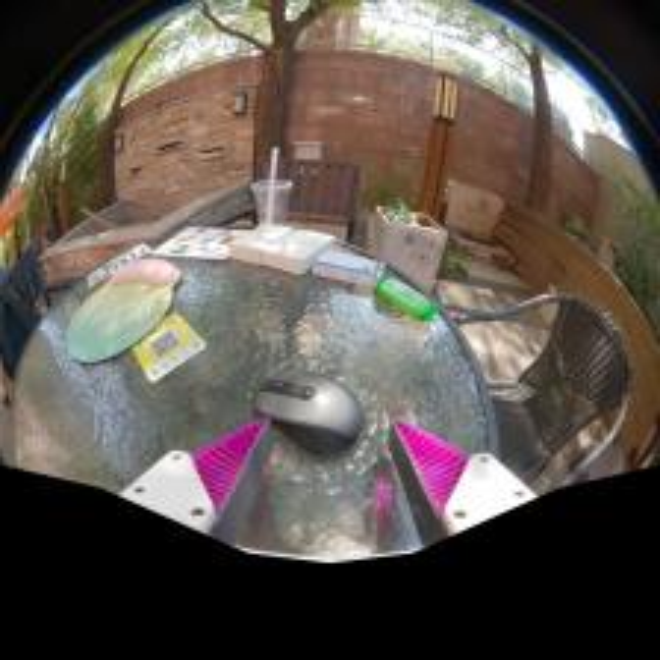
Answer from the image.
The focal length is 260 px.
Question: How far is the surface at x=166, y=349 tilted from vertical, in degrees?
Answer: around 89 deg

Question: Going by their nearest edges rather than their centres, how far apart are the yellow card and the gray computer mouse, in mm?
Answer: around 99 mm

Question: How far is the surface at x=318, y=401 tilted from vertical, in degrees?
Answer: around 84 deg

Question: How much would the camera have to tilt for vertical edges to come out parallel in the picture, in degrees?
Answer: around 41 deg

